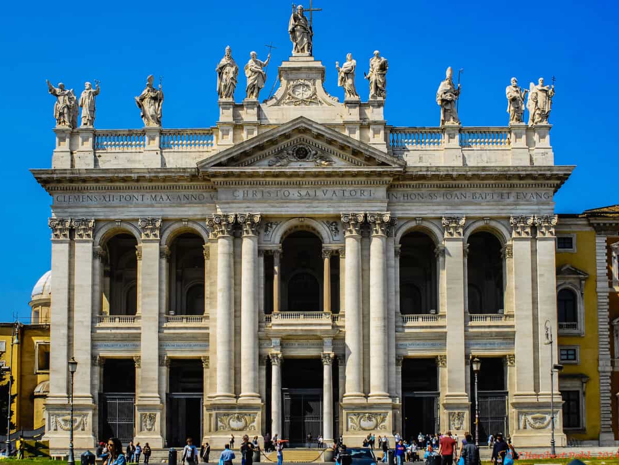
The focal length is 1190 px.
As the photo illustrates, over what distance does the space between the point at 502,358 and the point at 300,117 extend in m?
17.8

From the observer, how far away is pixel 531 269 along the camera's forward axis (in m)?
66.7

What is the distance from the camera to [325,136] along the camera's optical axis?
216ft

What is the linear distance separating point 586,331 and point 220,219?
23249mm

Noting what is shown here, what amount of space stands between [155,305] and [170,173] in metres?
7.47

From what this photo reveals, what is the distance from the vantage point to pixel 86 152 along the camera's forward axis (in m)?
67.7

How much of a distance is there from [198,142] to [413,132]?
40.6ft

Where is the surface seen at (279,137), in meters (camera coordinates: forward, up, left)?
(65.81, 5.25, 1.69)

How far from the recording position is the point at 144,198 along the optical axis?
6750cm

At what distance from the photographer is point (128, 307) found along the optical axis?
238 ft

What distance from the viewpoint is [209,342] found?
218 feet

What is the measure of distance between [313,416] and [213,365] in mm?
6237

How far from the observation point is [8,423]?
2791 inches

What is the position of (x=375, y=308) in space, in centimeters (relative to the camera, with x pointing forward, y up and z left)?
(6562, -417, -364)

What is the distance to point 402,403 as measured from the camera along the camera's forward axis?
6744 cm

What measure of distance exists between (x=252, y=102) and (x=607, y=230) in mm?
23228

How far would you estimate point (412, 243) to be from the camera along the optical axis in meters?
72.4

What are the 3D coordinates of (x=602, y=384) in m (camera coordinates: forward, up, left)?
(71.30, -9.10, -17.59)
